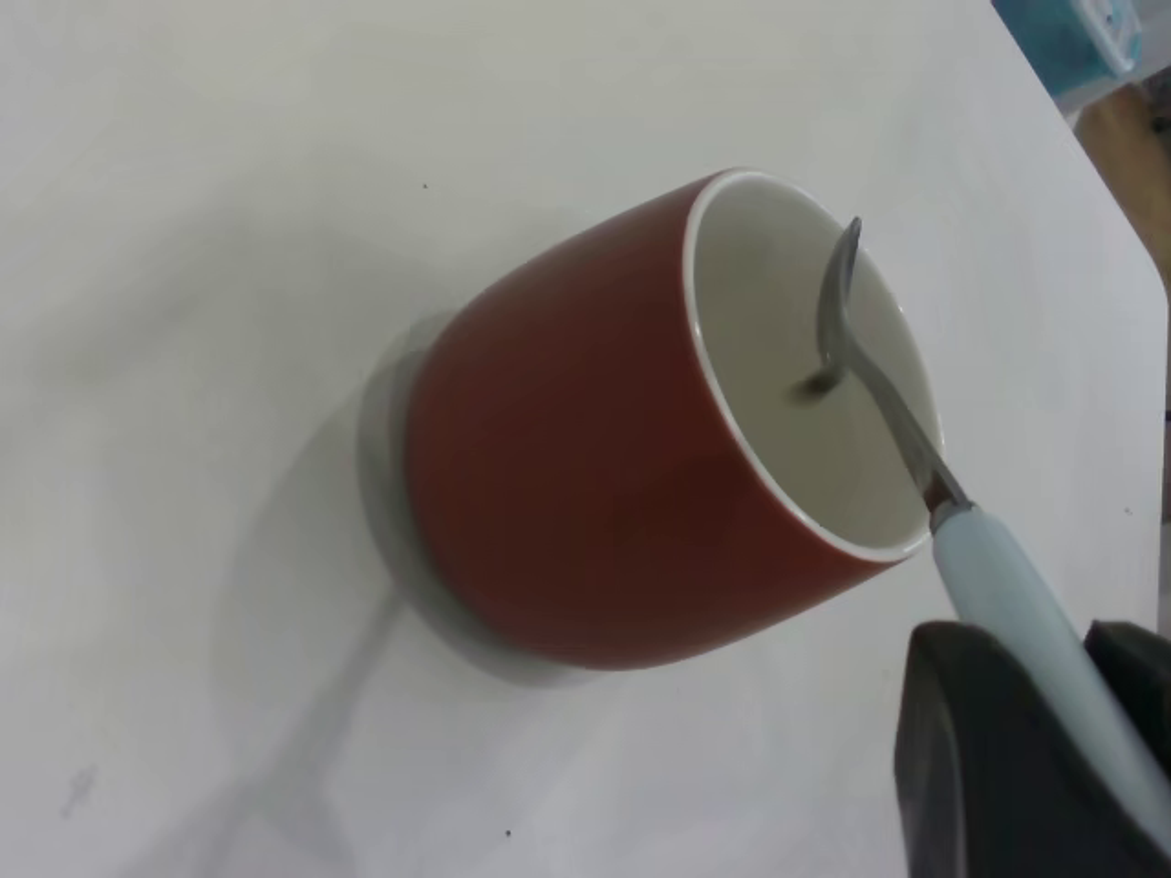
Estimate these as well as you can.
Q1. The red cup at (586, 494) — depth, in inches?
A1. About 7.9 in.

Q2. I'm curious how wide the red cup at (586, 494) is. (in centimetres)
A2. About 9.1 cm.

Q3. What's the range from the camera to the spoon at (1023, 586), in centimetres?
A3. About 12.7 cm.

